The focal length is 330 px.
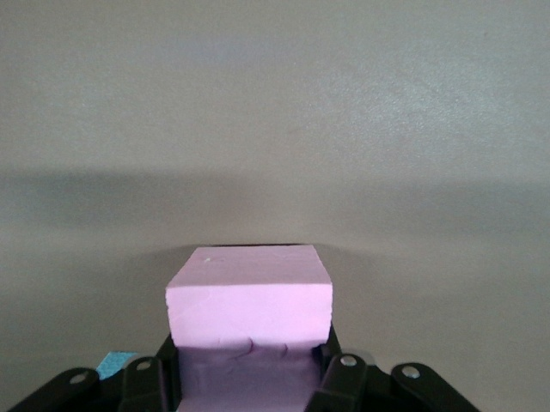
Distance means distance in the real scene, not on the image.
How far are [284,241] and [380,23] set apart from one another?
0.126 metres

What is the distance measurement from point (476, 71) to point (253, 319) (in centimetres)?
17.0

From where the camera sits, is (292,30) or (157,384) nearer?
(157,384)

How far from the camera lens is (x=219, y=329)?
0.122 m

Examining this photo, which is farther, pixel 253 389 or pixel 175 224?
pixel 175 224

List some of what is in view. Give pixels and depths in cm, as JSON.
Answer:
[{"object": "pink block", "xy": [248, 297], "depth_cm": 12.1}]

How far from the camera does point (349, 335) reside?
200mm

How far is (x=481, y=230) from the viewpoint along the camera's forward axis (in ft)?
0.626

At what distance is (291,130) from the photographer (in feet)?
0.584

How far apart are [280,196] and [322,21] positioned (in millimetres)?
93

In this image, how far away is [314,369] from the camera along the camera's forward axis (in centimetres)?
12.7

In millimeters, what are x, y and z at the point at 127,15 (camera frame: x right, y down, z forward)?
(-76, -98, 167)

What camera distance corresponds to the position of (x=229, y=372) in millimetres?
126

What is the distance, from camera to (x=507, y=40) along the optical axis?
0.568 feet

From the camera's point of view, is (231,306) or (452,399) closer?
(452,399)

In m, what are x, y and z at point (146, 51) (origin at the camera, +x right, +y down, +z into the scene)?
(-0.067, -0.080, 0.170)

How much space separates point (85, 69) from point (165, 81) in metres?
0.042

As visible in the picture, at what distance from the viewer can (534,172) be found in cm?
18.6
